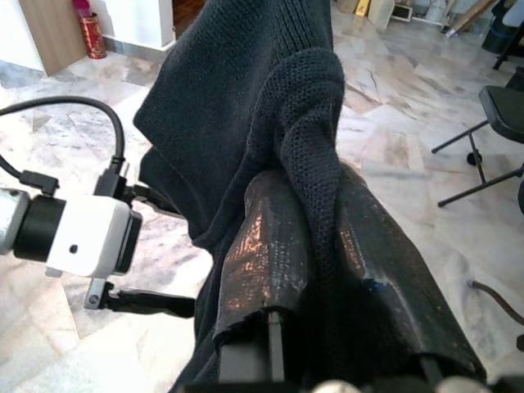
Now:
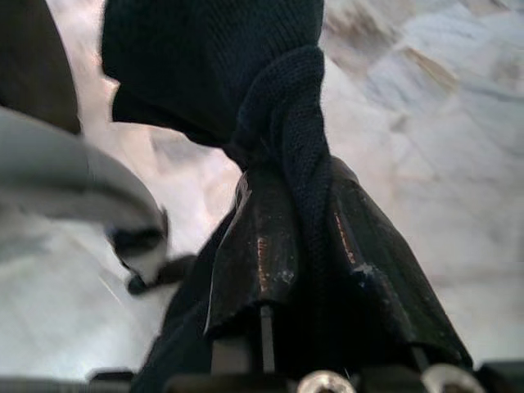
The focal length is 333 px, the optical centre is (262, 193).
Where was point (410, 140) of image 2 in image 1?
hidden
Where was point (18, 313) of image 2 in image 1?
out of view
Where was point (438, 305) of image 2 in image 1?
on the gripper
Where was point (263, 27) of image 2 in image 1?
moved
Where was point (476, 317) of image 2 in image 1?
out of view
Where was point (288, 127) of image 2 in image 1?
on the gripper
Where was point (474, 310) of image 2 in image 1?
out of view
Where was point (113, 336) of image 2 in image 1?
out of view
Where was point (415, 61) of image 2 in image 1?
hidden
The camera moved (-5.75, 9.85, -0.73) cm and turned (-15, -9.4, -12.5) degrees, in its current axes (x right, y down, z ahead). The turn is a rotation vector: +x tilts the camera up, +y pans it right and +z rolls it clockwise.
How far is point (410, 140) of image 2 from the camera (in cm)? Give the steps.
Same point in image 1: hidden, so can't triangulate
Depth ≈ 110.0 cm
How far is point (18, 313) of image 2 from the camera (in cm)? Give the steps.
Same point in image 1: out of view, so can't triangulate
Depth ≈ 83.1 cm
